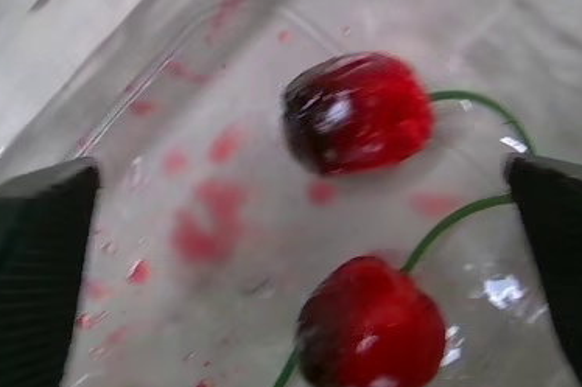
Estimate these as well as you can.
Give me the width of the cherries at 357,112, please. Round it.
3 centimetres
Range to the cherries at 357,112? Round it.
12 centimetres
